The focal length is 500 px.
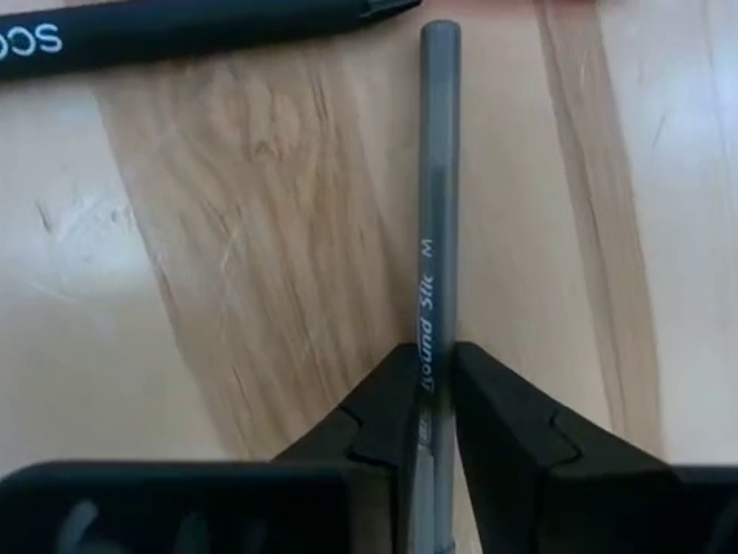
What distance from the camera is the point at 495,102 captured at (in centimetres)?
9.2

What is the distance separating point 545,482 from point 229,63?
7.8 centimetres

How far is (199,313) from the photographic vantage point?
0.294 ft

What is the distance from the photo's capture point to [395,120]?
90 mm

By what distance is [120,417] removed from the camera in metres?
0.090

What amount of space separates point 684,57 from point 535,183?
4.1 cm

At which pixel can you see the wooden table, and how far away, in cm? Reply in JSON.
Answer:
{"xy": [174, 293], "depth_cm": 8.8}

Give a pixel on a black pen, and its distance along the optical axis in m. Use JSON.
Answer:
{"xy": [128, 37], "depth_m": 0.080}

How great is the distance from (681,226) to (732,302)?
2.4cm

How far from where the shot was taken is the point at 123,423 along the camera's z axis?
9.1cm

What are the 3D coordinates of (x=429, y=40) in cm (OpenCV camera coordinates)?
(1.1, -4.1, 8.7)

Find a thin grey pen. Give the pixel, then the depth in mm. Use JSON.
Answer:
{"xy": [434, 200], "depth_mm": 91}

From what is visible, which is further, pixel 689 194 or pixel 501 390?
pixel 689 194

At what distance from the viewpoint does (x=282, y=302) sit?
3.62 inches

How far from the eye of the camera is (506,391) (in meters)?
0.079

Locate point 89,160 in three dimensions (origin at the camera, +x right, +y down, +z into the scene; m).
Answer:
(-0.045, -0.019, 0.083)

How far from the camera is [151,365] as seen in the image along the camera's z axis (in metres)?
0.090

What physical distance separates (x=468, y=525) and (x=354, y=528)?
0.082 m
